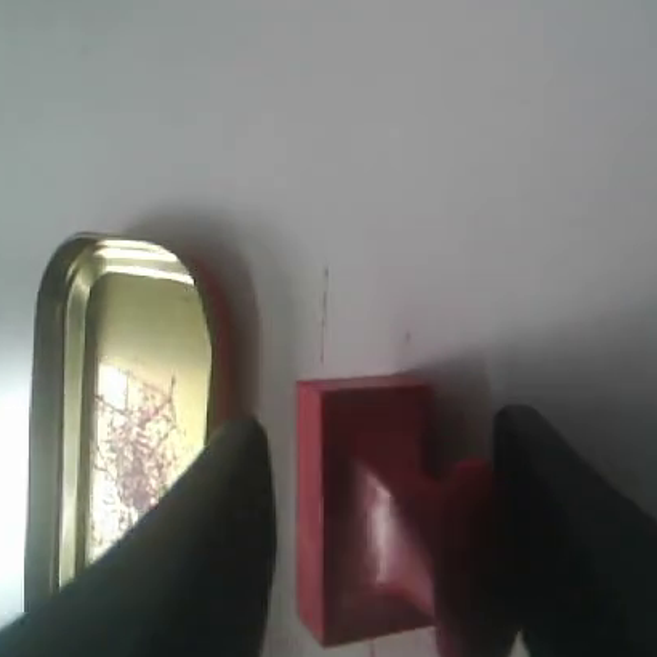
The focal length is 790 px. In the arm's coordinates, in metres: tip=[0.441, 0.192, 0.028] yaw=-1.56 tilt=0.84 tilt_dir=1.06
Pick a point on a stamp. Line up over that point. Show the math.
Stamp: pixel (372, 510)
Where the gripper would land: (360, 491)
Offset right in the picture: about 0.003 m
Offset up in the picture: about -0.002 m
Picture right, in the arm's axes = (cos(yaw), sin(yaw)) = (cos(-1.56), sin(-1.56)) = (0.011, -1.000)
Picture up, in the arm's axes = (-sin(yaw), cos(yaw)) = (1.000, 0.011)
Move = offset right * picture right + offset up * picture up = 0.003 * (0.011, -1.000) + (-0.002) * (1.000, 0.011) = (-0.002, -0.003) m
New position = tip + move = (0.441, 0.192) + (-0.002, -0.003) = (0.439, 0.189) m
Length of the move = sqrt((-0.002)^2 + (-0.003)^2) = 0.004 m
Already lined up (within 0.02 m)? 0.004 < 0.02, so yes
